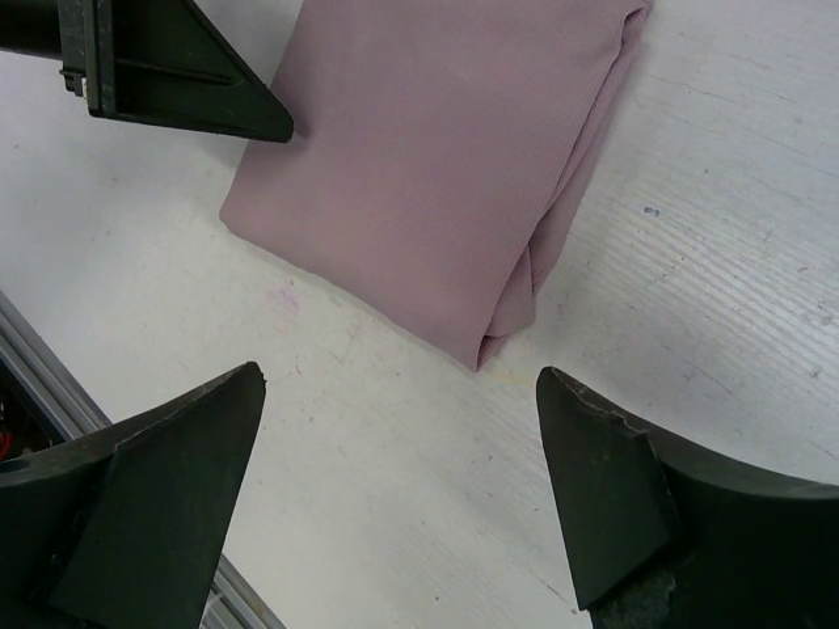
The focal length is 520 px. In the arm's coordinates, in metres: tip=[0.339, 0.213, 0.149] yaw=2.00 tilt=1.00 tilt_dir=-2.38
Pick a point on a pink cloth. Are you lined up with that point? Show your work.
Pink cloth: pixel (426, 186)
Going straight down, the gripper lands at: (523, 362)
Error right in the picture ≈ -0.040 m
Error up in the picture ≈ 0.089 m
Picture right, in the arm's axes = (cos(yaw), sin(yaw)) = (cos(2.00), sin(2.00)) = (-0.416, 0.909)
Picture up, in the arm's axes = (-sin(yaw), cos(yaw)) = (-0.909, -0.416)
Move = error right × picture right + error up × picture up = -0.040 × (-0.416, 0.909) + 0.089 × (-0.909, -0.416) = (-0.064, -0.073) m
Target = tip + move = (0.339, 0.213) + (-0.064, -0.073) = (0.275, 0.140) m
Length of the move = √((-0.064)² + (-0.073)²) = 0.097 m
Lined up (within 0.02 m)? 0.097 ≥ 0.02, so no
